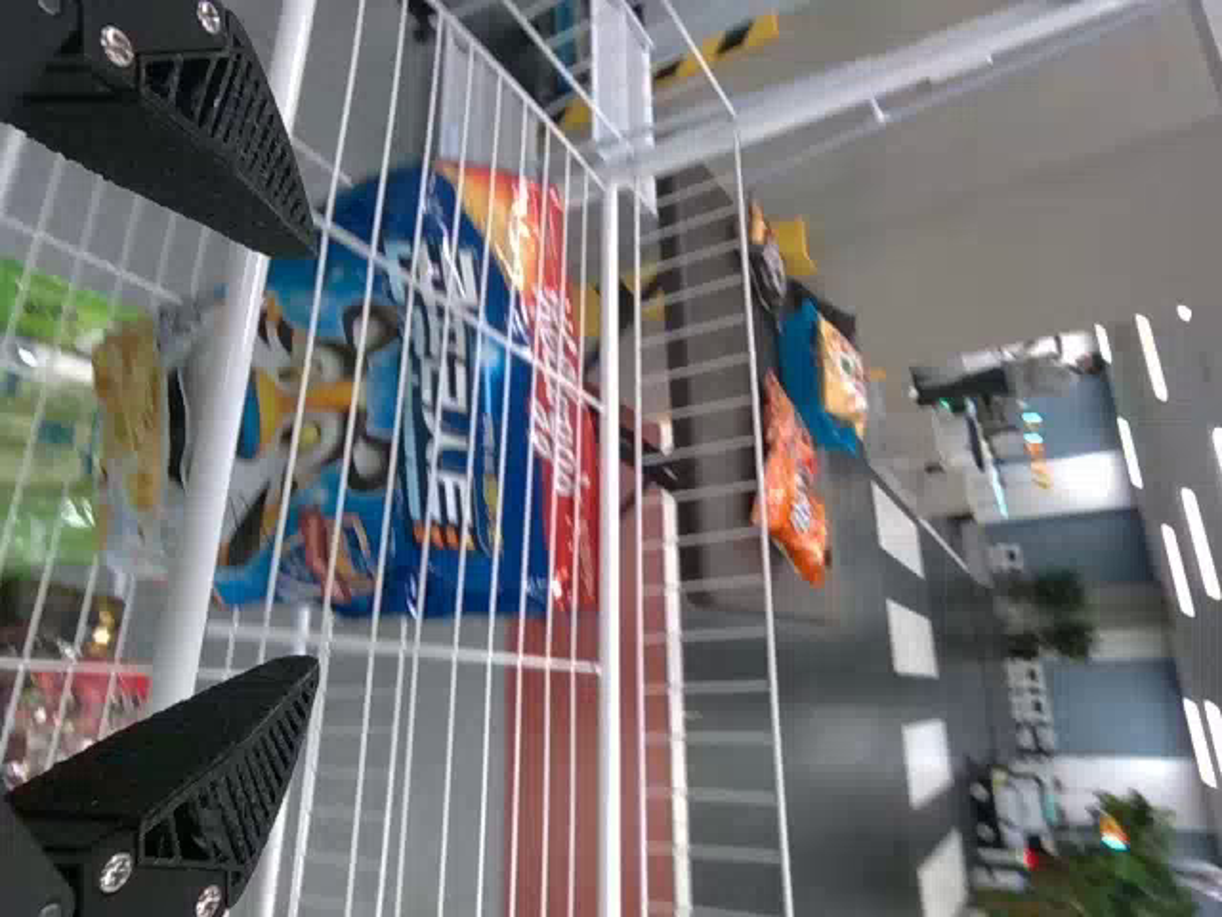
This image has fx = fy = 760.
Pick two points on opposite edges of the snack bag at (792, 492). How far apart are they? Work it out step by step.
Physical size: about 37.3 cm
Edge pixels: (772, 373), (807, 580)
Apparent size = sqrt((807 - 772)^2 + (580 - 373)^2) = 210 px
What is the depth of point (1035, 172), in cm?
143.7
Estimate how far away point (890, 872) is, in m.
4.13
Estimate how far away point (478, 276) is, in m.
0.44
